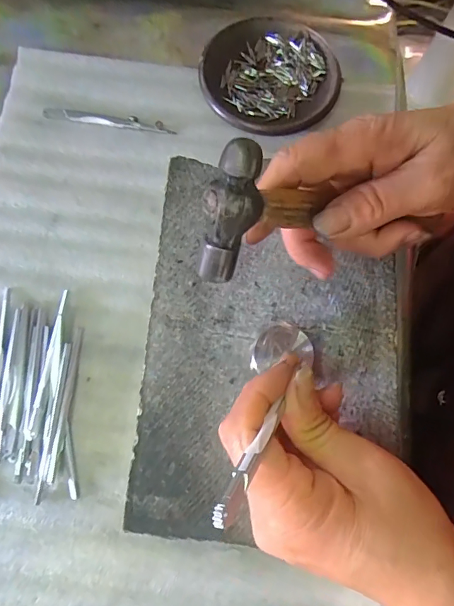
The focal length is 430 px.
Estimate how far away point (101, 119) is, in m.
0.352
